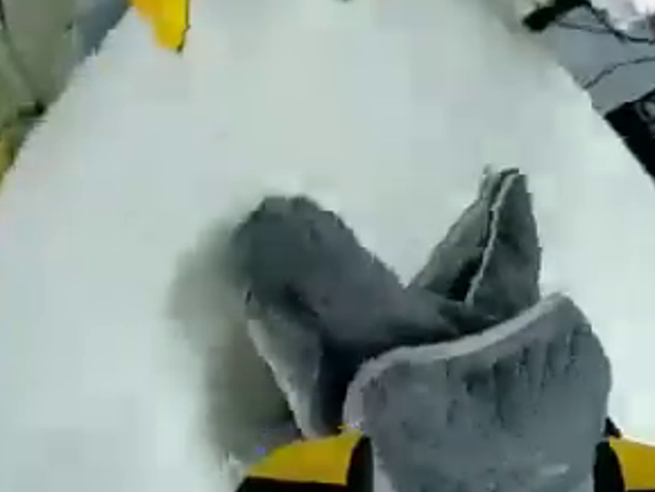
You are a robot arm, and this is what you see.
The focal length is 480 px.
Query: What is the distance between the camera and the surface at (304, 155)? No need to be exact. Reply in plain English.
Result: Looks like 282 mm.
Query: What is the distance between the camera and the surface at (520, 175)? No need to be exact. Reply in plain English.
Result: Looks like 371 mm.
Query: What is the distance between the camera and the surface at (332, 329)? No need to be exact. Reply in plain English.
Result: Looks like 206 mm.
